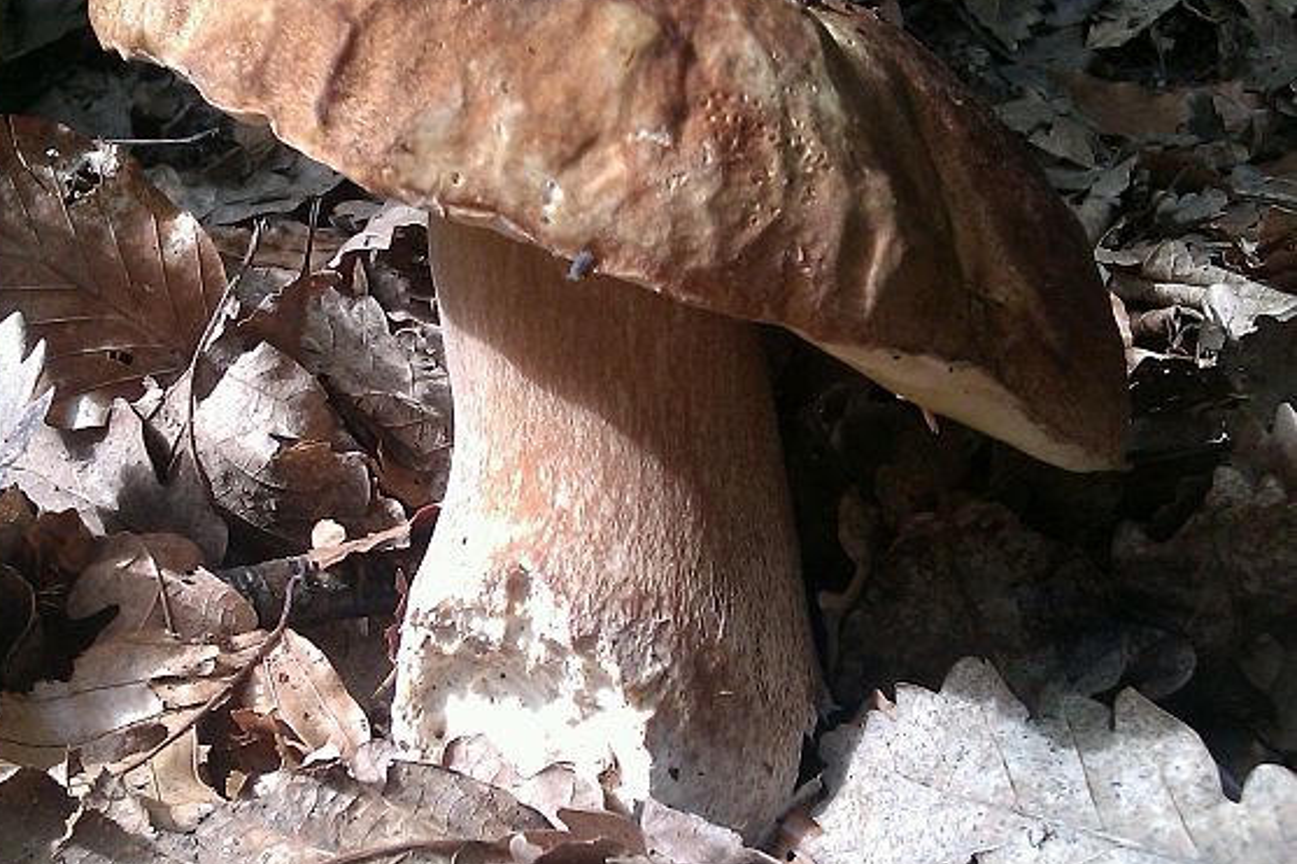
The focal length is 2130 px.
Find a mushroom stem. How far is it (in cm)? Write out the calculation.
Pixel: (608, 541)
Edge pixels: (534, 248), (674, 802)
Size in pixels = √((674 − 534)² + (802 − 248)²) = 571 px
Actual size ≈ 8.8 cm
Depth = focal length × actual size ÷ size in pixels = 2130 × 8.8 ÷ 571 = 32.8 cm
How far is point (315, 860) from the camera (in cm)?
29.1
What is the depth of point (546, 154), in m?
0.265
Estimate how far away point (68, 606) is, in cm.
35.2
